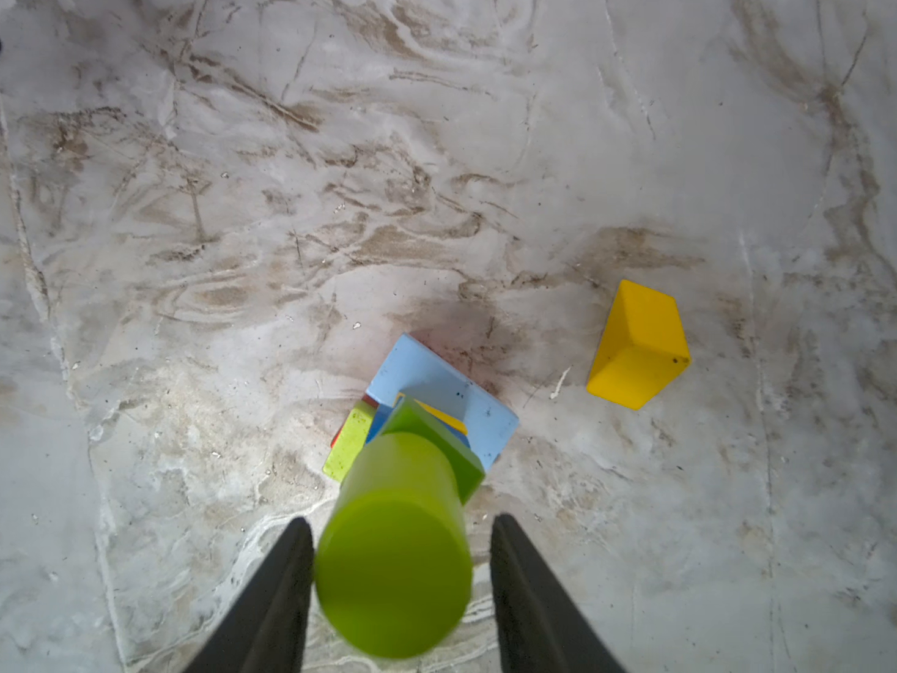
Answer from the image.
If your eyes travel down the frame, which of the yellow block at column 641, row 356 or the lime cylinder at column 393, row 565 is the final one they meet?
The lime cylinder
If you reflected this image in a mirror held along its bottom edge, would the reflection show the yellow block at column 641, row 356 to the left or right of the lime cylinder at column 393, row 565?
Right
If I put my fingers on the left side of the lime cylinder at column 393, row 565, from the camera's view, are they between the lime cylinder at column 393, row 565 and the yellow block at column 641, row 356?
No
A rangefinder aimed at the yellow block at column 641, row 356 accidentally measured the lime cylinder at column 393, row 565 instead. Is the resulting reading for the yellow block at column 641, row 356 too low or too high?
Too low
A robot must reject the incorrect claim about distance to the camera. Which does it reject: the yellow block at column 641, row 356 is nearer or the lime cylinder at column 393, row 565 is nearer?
The yellow block is nearer
